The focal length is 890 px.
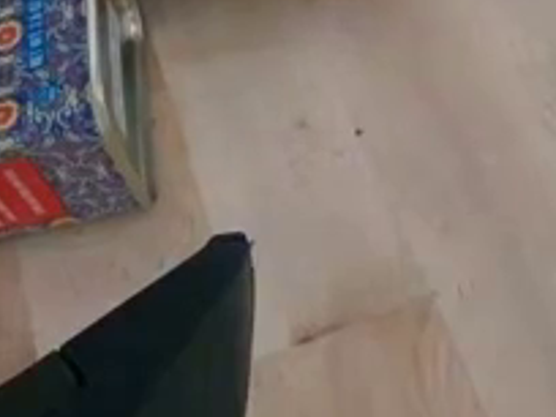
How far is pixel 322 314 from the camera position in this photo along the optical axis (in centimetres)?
20.7

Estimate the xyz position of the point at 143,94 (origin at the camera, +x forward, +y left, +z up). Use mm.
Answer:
(239, 35, 31)

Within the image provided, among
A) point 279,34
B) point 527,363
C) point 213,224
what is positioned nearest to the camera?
point 527,363

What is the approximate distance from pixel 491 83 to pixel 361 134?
0.037m

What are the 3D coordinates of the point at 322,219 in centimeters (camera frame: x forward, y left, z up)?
(21.7, -1.1, -0.2)

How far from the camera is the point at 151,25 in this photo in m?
0.251

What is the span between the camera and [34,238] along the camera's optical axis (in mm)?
225

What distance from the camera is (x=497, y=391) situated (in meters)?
0.194

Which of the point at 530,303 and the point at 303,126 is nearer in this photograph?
the point at 530,303

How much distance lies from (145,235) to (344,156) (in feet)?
0.173

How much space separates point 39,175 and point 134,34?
6.0 centimetres

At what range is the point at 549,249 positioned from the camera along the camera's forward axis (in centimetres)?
20.6

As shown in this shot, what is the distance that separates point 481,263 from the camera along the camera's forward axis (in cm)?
20.6

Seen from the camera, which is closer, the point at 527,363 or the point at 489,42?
the point at 527,363

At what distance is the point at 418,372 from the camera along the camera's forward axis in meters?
0.198

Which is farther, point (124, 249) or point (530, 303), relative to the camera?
point (124, 249)

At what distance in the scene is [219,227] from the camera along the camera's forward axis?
22.0cm

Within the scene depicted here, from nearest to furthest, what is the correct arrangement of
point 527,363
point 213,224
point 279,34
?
point 527,363, point 213,224, point 279,34

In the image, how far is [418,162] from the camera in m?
0.220

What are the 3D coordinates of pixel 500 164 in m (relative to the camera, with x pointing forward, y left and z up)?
(0.217, -0.055, 0.011)

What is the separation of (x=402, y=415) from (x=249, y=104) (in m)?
0.089

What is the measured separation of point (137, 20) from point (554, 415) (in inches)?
5.86

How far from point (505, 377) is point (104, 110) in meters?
0.104
